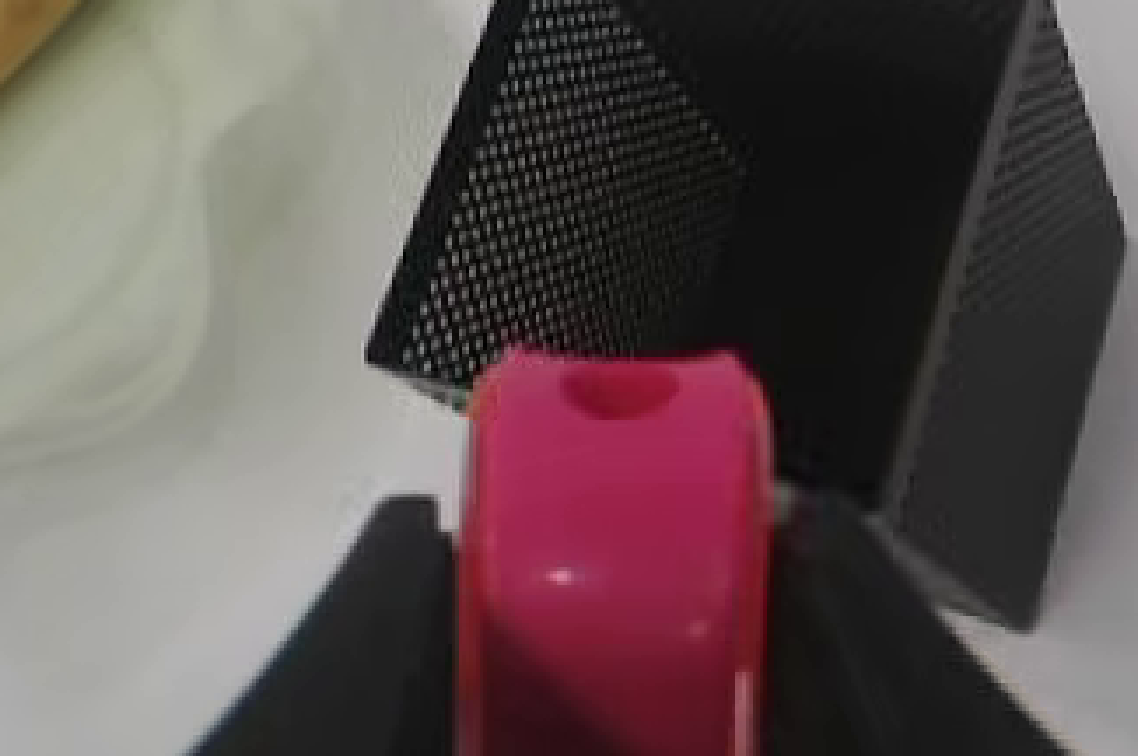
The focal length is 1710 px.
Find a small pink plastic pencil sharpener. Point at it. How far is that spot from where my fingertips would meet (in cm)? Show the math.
Where the fingertips would meet: at (603, 547), depth ≈ 12.1 cm
Small pink plastic pencil sharpener: at (607, 652), depth ≈ 10.3 cm
Forward = object depth − fingertip depth = 10.3 − 12.1 = -1.8 cm
Right of the fingertips ≈ 0.0 cm
Down from the fingertips ≈ 0.2 cm
Total distance = √(forward² + right² + down²) = √((-1.8)² + 0.0² + 0.2²) = 1.8 cm
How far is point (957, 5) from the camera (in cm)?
22.1
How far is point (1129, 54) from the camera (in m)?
0.310
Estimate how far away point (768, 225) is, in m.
0.313
